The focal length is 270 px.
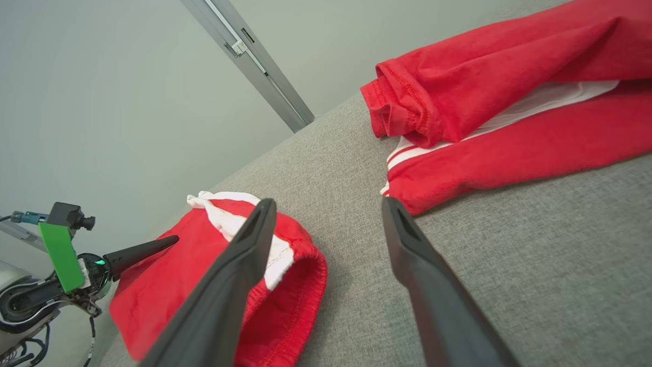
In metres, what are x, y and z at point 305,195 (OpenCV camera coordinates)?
(-0.019, 0.011, 0.243)

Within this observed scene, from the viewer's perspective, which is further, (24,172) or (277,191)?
(24,172)

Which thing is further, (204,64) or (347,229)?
(204,64)

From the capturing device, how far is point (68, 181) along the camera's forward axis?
0.675 metres

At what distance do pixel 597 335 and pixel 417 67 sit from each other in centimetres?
19.6

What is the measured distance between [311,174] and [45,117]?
72.3cm

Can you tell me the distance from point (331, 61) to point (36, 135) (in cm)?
72.8

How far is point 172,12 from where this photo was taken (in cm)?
49.7

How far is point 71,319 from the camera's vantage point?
38.6cm

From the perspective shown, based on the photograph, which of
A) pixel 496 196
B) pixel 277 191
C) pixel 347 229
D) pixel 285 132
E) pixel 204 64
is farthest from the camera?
pixel 285 132

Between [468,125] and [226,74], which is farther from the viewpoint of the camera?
[226,74]

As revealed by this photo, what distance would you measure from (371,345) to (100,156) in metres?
0.801

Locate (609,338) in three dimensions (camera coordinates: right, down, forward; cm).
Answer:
(10.3, 5.6, 9.2)

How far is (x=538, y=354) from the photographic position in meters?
0.101

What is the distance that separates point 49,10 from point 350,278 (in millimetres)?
732

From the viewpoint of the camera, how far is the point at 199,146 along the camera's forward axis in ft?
2.191

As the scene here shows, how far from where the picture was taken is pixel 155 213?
0.772 metres

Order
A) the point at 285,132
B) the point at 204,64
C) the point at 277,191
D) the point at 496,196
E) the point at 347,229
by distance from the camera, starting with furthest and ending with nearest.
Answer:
1. the point at 285,132
2. the point at 204,64
3. the point at 277,191
4. the point at 347,229
5. the point at 496,196

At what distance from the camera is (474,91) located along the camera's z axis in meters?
0.170

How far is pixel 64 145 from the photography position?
62.0 centimetres

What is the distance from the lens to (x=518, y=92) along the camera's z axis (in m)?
0.152

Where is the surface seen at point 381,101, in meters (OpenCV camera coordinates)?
(0.045, -0.066, 0.218)

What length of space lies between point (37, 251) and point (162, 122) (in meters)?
0.657
